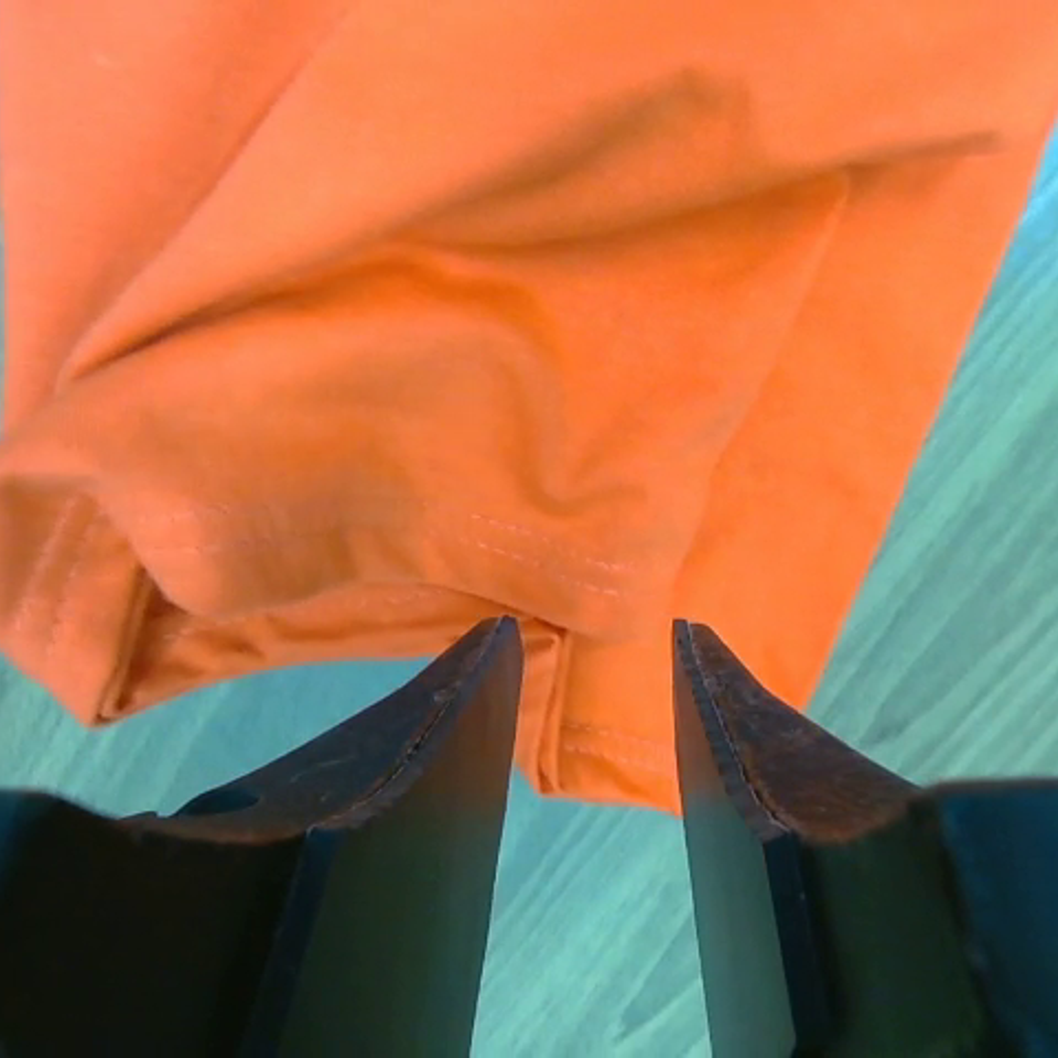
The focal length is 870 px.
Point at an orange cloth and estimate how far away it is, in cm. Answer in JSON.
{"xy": [428, 318], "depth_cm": 15.8}
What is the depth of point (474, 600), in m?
0.191
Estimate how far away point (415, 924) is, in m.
0.083
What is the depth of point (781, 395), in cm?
19.3
